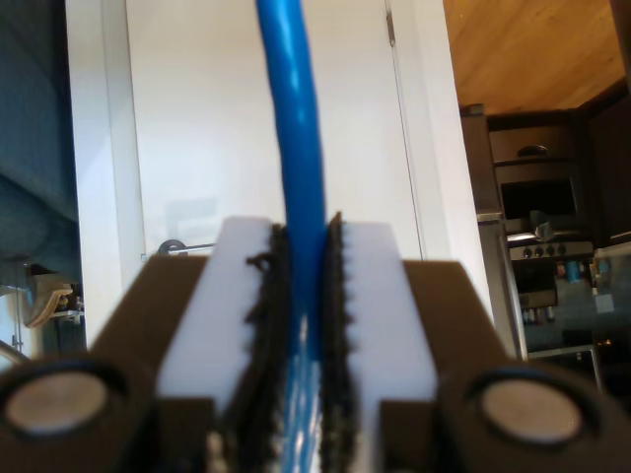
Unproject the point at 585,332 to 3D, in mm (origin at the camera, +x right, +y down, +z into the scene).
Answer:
(1526, 572, 3520)

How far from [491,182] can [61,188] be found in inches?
102.14

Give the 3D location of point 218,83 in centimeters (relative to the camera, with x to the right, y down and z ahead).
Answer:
(-27.6, -40.1, 159.7)

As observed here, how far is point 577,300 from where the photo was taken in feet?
11.693

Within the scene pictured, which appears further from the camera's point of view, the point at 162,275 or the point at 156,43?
the point at 156,43

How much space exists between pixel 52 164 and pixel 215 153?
1.291 ft

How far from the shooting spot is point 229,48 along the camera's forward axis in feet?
5.317

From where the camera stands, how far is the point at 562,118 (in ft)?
12.088

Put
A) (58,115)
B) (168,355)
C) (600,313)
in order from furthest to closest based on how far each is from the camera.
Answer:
(600,313) > (58,115) > (168,355)

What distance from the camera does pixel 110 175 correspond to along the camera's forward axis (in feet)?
4.894

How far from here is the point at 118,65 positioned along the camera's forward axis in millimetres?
1551

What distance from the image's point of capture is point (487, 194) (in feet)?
11.225

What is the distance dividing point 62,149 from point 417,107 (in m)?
0.930

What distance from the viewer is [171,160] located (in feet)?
5.050

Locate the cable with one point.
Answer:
(290, 100)

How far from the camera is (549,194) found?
11.824ft

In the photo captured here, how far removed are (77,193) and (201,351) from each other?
4.967 ft

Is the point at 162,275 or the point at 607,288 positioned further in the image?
the point at 607,288
